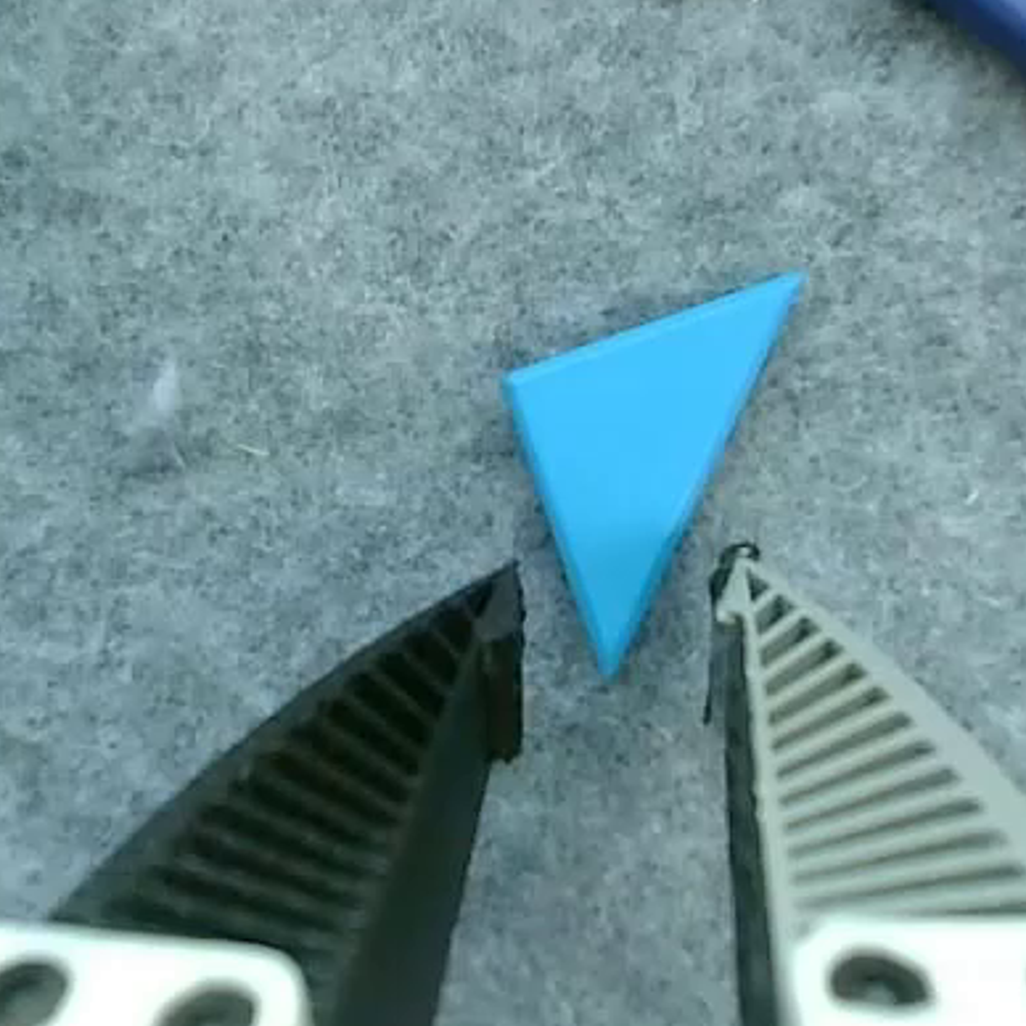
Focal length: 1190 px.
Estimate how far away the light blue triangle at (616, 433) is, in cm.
12.9
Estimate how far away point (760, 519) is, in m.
0.133
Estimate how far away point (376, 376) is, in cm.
14.0
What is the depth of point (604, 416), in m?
0.128
